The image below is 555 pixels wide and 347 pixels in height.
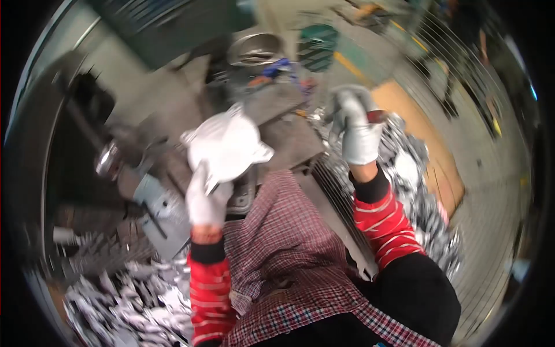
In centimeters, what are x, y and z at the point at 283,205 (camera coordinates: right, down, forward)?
(2.6, 10.9, 53.8)

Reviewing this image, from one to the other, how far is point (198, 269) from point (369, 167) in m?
0.350

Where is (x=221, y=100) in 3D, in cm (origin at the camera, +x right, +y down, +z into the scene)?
(-13.3, -17.1, 40.5)

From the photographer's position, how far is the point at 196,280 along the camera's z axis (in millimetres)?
274

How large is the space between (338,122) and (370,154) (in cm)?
6.7

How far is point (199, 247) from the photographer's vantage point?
28.0cm

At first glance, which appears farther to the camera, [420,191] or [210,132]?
[420,191]

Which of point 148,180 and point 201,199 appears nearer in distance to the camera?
point 201,199

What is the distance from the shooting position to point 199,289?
27.1 cm

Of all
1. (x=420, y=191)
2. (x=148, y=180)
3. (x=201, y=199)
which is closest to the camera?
(x=201, y=199)

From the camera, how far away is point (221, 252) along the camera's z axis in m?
0.305

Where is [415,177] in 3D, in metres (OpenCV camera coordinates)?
(0.794, 0.045, 0.770)

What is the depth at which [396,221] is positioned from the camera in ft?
0.907

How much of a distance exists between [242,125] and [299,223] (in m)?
0.329

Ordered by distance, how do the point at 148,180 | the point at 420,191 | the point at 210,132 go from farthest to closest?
the point at 420,191
the point at 148,180
the point at 210,132

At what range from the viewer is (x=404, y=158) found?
2.514ft

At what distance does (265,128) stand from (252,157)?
46.6 centimetres

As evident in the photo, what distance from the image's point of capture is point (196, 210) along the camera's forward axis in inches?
11.09

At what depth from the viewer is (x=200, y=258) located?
27.6 centimetres

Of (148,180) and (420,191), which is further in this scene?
(420,191)

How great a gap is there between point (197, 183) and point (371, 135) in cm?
28.3

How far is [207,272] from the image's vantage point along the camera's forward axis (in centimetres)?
27.5

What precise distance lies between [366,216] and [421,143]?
1005 mm
